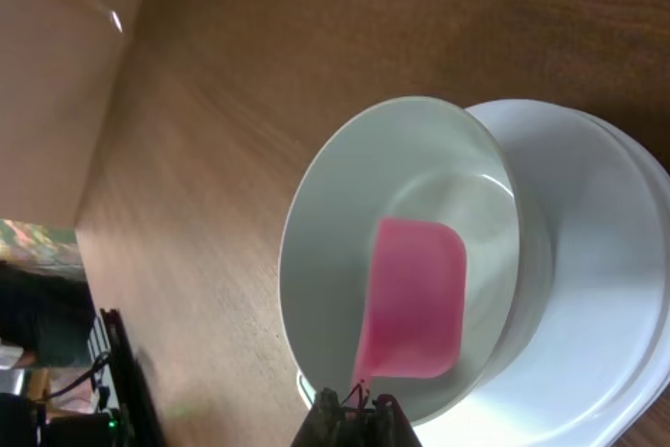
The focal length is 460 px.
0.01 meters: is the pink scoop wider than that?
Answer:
yes
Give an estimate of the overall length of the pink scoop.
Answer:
approximately 0.048 meters
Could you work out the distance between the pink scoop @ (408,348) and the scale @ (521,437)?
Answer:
approximately 0.074 meters
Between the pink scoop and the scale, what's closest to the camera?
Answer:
the pink scoop
